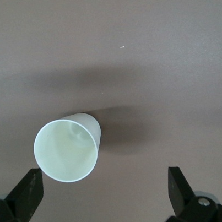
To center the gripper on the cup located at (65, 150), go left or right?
left
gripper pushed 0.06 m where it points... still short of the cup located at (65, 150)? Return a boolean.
true
